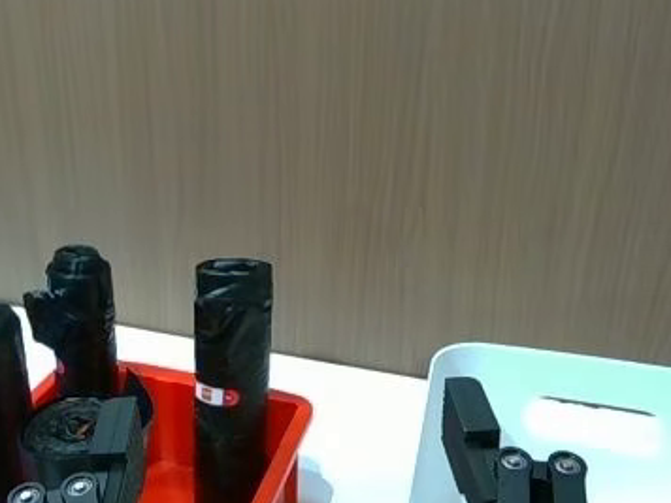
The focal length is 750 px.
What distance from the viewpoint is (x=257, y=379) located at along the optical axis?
443mm

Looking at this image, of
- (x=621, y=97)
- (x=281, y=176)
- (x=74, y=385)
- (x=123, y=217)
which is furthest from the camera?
(x=123, y=217)

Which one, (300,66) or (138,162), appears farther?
(138,162)

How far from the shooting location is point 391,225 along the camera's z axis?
1.962 ft

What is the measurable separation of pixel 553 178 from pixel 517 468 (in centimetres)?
43.4

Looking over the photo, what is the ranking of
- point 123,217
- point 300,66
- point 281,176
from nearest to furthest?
point 300,66
point 281,176
point 123,217

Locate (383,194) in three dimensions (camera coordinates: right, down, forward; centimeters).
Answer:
(3.7, -4.5, 58.9)

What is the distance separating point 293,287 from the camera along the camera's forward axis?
0.640 meters

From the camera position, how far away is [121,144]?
62.7 centimetres

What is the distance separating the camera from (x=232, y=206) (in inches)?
24.57

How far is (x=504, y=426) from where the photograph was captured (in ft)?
1.557

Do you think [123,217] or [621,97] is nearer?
[621,97]

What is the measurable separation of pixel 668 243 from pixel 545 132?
0.118 meters

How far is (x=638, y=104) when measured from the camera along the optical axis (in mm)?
520

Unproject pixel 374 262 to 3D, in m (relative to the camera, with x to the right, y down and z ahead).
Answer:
(0.030, 0.008, 0.614)

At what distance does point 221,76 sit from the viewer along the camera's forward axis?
22.91 inches

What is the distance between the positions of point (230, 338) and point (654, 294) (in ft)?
1.074

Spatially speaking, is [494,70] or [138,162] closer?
[494,70]

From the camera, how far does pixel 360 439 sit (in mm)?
565

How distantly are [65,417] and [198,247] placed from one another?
355 mm

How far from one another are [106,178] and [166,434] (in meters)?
0.247

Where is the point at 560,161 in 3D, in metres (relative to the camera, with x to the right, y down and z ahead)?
(0.162, -0.067, 0.548)

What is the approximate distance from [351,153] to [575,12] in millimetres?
190
